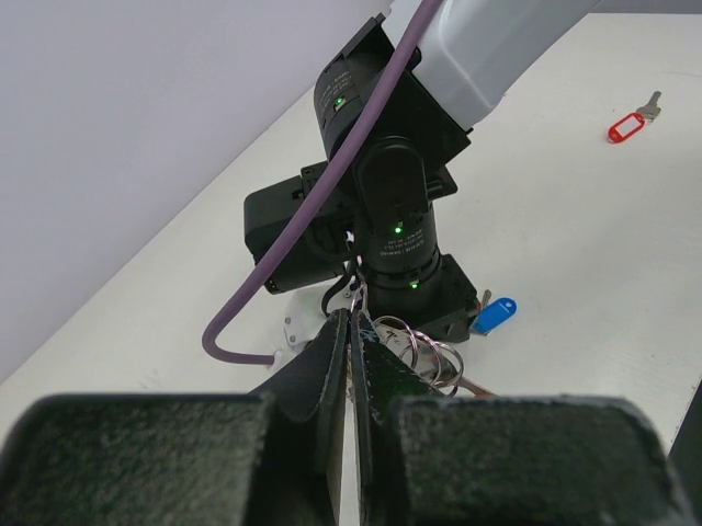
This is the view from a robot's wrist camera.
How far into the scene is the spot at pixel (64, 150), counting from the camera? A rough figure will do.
56 cm
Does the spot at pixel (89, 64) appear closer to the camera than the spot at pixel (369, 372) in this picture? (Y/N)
N
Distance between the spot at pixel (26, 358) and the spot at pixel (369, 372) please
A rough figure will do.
72 cm
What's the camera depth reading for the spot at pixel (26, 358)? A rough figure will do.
62 cm
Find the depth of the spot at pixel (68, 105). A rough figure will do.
55 cm
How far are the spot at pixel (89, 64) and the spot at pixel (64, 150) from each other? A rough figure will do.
12 cm
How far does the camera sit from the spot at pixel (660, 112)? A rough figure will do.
51 cm
